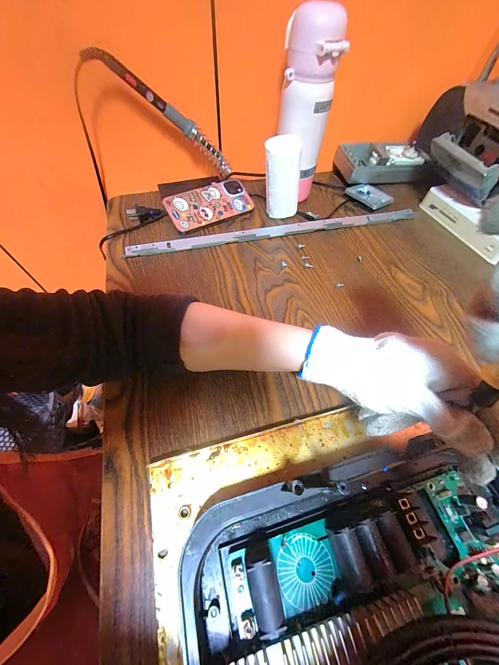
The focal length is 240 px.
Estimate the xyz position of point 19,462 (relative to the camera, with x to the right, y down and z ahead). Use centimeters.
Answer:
(-20.7, 11.7, 22.0)

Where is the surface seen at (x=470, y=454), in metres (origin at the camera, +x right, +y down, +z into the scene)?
(0.157, 0.087, 0.173)

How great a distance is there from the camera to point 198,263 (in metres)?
0.370

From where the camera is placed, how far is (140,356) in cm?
24.1

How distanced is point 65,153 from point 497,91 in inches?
26.64

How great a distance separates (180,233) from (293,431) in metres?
0.344

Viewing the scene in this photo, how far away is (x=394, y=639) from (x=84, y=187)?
27.18 inches

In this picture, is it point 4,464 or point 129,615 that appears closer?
point 129,615

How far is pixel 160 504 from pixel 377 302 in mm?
338

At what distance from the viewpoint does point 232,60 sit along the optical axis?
0.726 ft

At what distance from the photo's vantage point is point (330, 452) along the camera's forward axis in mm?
234

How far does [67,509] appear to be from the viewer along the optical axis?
0.260 metres

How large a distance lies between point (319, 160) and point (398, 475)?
0.614 meters

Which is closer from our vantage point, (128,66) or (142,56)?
(142,56)

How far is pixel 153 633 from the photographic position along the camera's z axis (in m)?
0.171

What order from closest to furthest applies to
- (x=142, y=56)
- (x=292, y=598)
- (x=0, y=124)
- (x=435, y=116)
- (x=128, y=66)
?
1. (x=292, y=598)
2. (x=142, y=56)
3. (x=128, y=66)
4. (x=0, y=124)
5. (x=435, y=116)

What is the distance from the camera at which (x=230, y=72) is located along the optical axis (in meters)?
0.245

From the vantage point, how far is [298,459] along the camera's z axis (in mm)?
230

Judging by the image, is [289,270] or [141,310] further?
[289,270]

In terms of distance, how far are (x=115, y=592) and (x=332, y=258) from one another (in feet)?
1.408

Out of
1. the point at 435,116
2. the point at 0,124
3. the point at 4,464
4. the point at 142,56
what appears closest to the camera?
the point at 4,464

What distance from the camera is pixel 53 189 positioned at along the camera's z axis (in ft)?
1.531

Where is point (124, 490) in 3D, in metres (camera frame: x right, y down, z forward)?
(-0.110, 0.140, 0.215)
